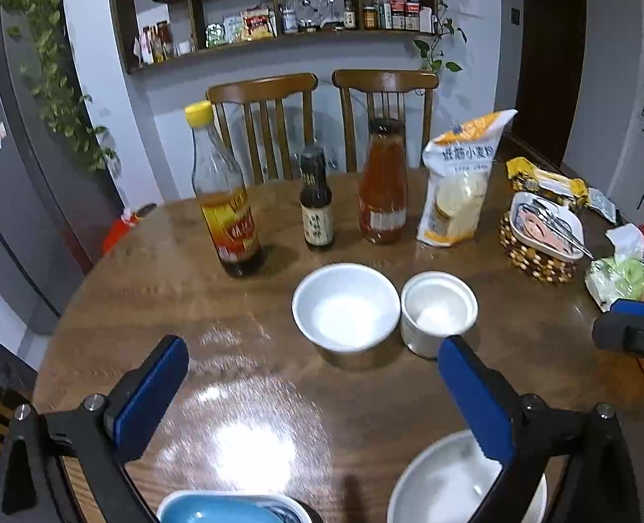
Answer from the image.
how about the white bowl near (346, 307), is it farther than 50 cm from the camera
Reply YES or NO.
NO
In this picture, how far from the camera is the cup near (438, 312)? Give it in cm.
It's about 33.9 cm away.
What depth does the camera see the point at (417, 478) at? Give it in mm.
About 189 mm.
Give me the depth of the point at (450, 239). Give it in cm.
Somewhere near 43.4 cm.
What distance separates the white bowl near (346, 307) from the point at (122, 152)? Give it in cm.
The distance is about 128.0 cm.
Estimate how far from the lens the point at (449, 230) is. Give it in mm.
Roughly 421 mm.
